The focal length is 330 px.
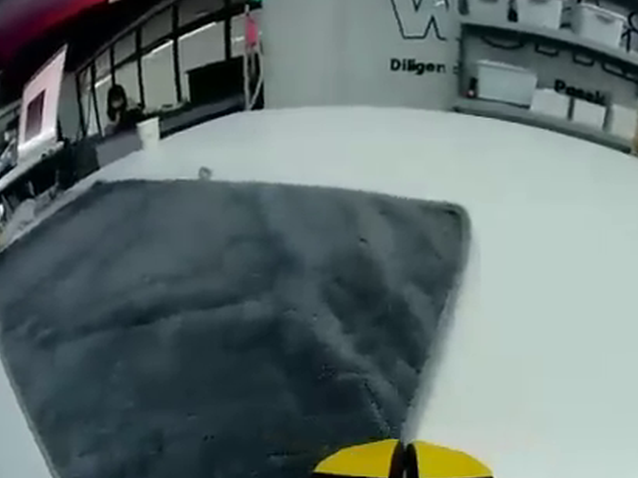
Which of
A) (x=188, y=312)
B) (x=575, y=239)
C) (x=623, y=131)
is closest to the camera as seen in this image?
(x=188, y=312)

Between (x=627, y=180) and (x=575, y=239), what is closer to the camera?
(x=575, y=239)

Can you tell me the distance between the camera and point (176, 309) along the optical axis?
0.20 m

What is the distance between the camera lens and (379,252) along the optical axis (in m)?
0.22

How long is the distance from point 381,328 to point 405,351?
2.0 centimetres

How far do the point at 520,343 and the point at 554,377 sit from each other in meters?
0.03

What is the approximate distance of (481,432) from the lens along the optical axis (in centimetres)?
10.5

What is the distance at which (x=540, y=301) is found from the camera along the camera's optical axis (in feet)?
0.55

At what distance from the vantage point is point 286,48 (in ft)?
8.40

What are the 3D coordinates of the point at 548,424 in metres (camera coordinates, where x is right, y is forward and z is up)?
(0.096, 0.098, -0.078)

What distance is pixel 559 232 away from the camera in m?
0.24

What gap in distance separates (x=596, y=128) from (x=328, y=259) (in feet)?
7.58

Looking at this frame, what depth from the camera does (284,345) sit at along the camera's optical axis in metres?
0.16

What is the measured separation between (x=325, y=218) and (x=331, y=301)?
0.10 metres

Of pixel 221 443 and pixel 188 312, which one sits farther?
pixel 188 312

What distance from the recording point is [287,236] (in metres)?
0.26

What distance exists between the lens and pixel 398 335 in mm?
156

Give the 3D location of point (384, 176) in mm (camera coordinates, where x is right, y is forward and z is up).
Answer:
(74, 378, 75)

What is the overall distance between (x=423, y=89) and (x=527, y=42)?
3.045 ft

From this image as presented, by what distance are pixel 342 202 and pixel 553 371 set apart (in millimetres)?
220

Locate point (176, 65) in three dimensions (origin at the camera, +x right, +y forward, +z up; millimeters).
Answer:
(-2130, 3904, 2478)

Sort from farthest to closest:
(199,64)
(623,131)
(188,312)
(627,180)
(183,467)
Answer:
(199,64), (623,131), (627,180), (188,312), (183,467)

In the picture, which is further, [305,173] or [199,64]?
[199,64]
